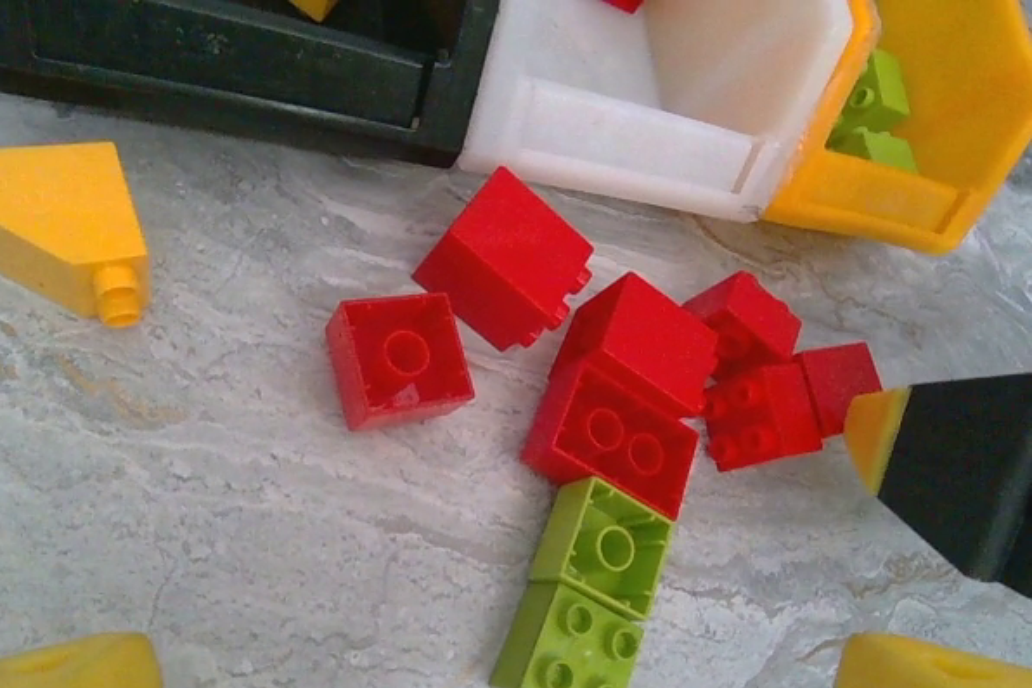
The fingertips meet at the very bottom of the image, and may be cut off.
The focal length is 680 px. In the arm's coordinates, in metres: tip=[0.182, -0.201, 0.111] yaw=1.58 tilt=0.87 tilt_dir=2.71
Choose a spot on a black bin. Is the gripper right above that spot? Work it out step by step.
Black bin: at (217, 61)
Where the gripper would land: (328, 657)
Offset right in the picture ≈ -0.048 m
Offset up in the picture ≈ 0.137 m
Picture right, in the arm's axes = (cos(yaw), sin(yaw)) = (cos(1.58), sin(1.58)) = (-0.009, 1.000)
Picture up, in the arm's axes = (-sin(yaw), cos(yaw)) = (-1.000, -0.009)
Move = offset right × picture right + offset up × picture up = -0.048 × (-0.009, 1.000) + 0.137 × (-1.000, -0.009) = (-0.137, -0.049) m
Goal = tip + move = (0.182, -0.201) + (-0.137, -0.049) = (0.045, -0.250) m
Distance to move = √((-0.137)² + (-0.049)²) = 0.145 m
Lined up (within 0.02 m)? 0.145 ≥ 0.02, so no
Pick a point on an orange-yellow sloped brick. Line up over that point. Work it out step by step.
Orange-yellow sloped brick: at (54, 219)
Where the gripper would land: (328, 657)
Offset right in the picture ≈ -0.074 m
Offset up in the picture ≈ 0.090 m
Picture right, in the arm's axes = (cos(yaw), sin(yaw)) = (cos(1.58), sin(1.58)) = (-0.009, 1.000)
Picture up, in the arm's axes = (-sin(yaw), cos(yaw)) = (-1.000, -0.009)
Move = offset right × picture right + offset up × picture up = -0.074 × (-0.009, 1.000) + 0.090 × (-1.000, -0.009) = (-0.089, -0.075) m
Goal = tip + move = (0.182, -0.201) + (-0.089, -0.075) = (0.093, -0.276) m
Distance to move = √((-0.089)² + (-0.075)²) = 0.116 m
Lined up before moving (within 0.02 m)? 0.116 ≥ 0.02, so no
